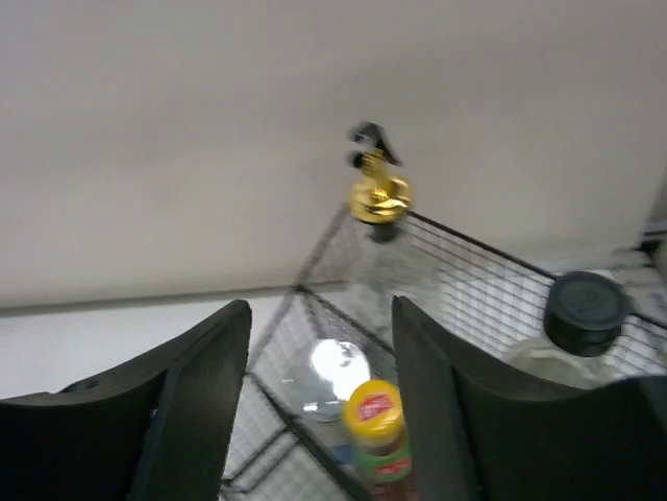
**Question:** Left or right of the gripper: the basket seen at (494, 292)?
**Answer:** Measured against the claw, the basket lies right.

**Question:** What's the approach-axis offset to the basket from the fingertips in millimeters?
**Answer:** Counting only the direction the gripper points, the basket is ahead of the jaw tips by 221 mm.

